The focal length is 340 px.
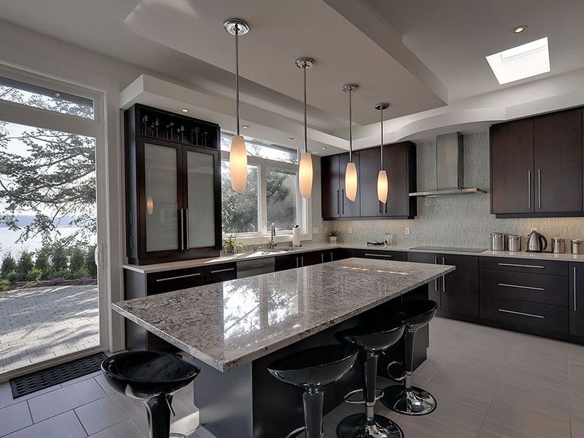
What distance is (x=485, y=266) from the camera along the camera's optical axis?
150 inches

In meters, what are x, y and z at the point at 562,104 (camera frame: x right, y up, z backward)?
(2.88, 1.21, -3.39)

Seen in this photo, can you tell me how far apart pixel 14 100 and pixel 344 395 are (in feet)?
11.7

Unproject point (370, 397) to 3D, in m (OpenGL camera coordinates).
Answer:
(0.47, -1.05, -1.94)

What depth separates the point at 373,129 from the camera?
540 cm

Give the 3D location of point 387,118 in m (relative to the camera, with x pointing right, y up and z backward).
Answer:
(1.04, 1.09, -3.59)

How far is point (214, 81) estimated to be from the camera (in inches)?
154

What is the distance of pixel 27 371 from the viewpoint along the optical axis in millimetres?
3008

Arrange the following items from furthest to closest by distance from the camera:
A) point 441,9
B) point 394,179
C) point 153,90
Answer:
1. point 394,179
2. point 153,90
3. point 441,9

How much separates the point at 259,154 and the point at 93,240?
2.43 m

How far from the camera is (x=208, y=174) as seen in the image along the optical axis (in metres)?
4.01

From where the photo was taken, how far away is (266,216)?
5082mm

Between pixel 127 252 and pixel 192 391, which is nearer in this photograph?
pixel 192 391

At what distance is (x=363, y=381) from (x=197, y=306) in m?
1.06

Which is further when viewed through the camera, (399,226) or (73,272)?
(399,226)

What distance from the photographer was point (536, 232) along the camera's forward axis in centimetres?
391

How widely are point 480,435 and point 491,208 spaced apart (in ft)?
9.50

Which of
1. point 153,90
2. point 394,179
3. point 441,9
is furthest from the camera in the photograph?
point 394,179

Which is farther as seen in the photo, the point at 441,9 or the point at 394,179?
the point at 394,179

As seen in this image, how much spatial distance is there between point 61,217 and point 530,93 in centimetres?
523

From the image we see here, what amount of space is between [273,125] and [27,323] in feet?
10.2

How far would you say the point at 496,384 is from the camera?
99.8 inches

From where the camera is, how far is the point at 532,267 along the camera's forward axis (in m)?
3.49
